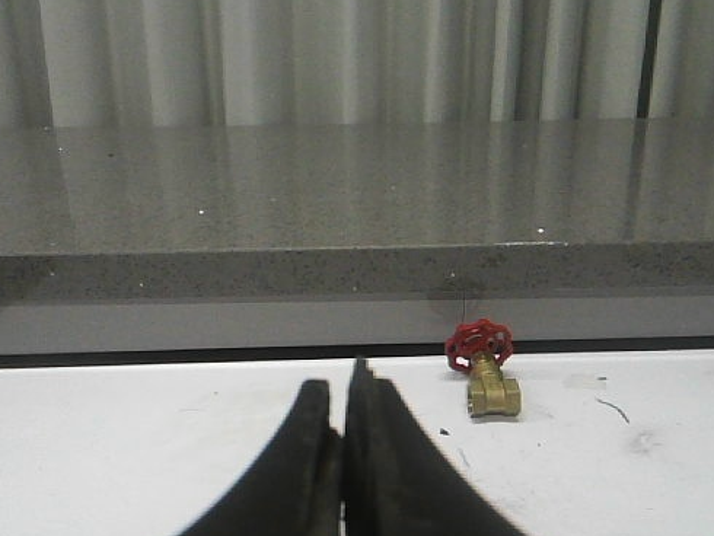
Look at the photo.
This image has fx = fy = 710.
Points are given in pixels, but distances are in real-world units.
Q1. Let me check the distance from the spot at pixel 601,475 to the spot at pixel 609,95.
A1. 761 mm

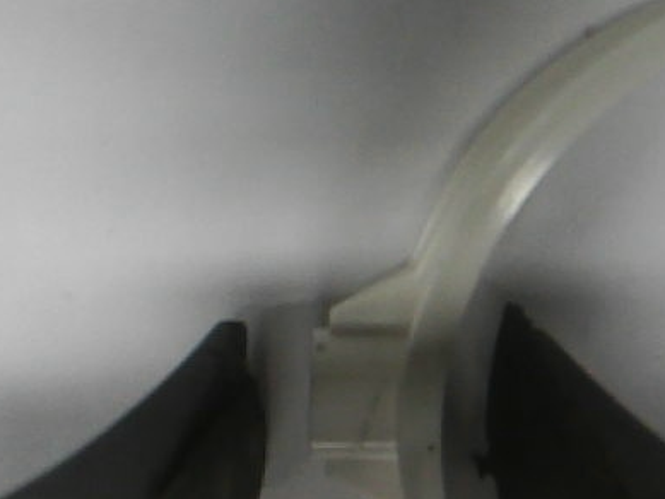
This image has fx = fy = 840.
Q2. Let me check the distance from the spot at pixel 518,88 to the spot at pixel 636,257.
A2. 32 mm

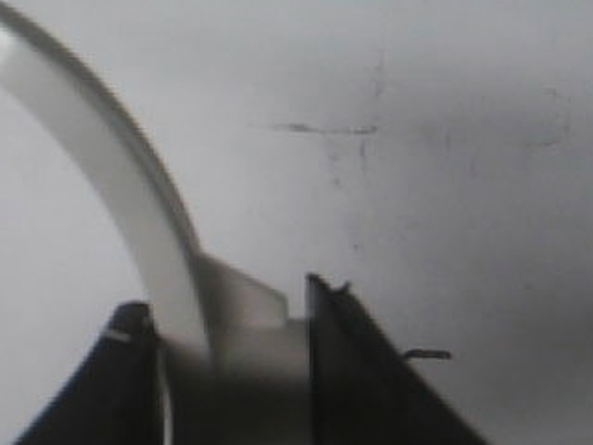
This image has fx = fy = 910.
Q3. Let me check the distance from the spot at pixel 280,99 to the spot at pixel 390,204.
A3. 50 mm

